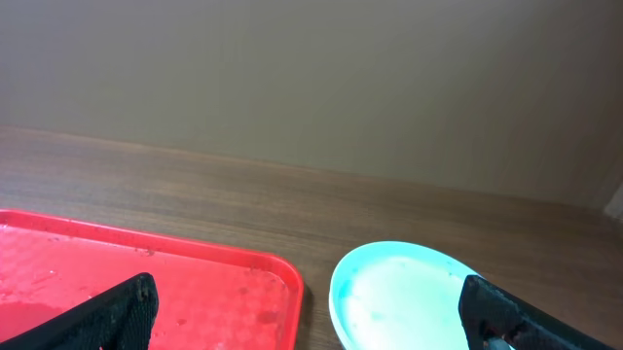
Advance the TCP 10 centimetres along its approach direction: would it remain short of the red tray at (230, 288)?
Yes
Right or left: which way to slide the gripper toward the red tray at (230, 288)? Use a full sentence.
The lateral correction needed for the red tray at (230, 288) is to the left.
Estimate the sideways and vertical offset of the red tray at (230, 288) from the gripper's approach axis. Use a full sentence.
The sideways and vertical offset from the gripper's axis to the red tray at (230, 288) is 8.4 centimetres to the left and 17.6 centimetres down.
